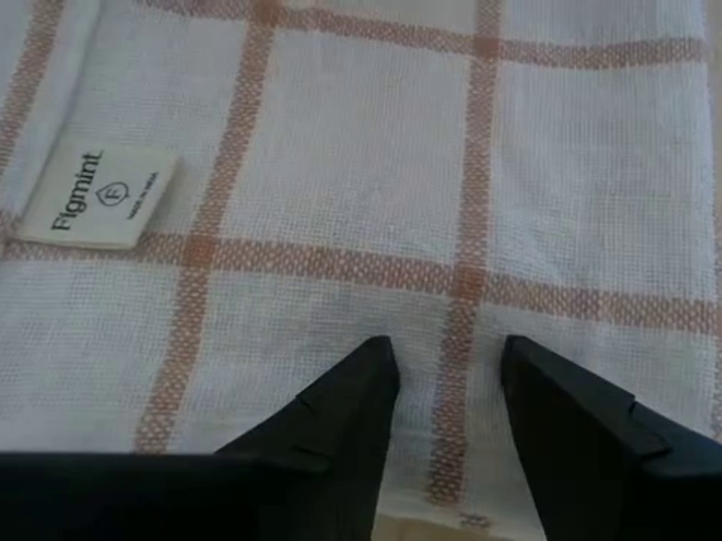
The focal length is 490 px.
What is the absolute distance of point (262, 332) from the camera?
11.3 centimetres

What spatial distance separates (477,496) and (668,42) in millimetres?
130

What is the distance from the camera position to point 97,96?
0.13 m

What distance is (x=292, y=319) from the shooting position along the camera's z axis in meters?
0.11

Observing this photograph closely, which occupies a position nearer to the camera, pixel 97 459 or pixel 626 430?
pixel 97 459

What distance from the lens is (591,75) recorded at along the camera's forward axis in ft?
0.43

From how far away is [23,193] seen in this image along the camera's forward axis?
0.400 feet

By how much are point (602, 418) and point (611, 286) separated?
0.187 ft

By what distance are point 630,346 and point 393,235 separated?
61 millimetres

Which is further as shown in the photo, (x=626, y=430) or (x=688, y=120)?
(x=688, y=120)

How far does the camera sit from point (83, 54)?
0.430ft

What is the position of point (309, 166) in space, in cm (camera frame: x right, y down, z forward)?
(-1.3, -2.6, 12.4)

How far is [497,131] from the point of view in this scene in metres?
0.13

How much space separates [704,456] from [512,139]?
0.09 meters

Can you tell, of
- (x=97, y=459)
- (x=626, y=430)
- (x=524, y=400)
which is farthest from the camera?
(x=524, y=400)

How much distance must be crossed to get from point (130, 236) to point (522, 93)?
107 mm

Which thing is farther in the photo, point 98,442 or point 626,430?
point 98,442

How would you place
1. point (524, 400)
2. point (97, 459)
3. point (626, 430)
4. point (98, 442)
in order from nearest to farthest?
point (97, 459)
point (626, 430)
point (524, 400)
point (98, 442)

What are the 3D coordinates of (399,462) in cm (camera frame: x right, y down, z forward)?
(0.8, 4.2, 10.5)

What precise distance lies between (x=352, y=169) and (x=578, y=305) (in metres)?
0.06

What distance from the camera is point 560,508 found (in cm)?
7.3

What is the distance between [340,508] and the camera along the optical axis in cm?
6.2

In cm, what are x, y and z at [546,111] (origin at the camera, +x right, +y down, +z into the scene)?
(5.0, -4.3, 12.9)
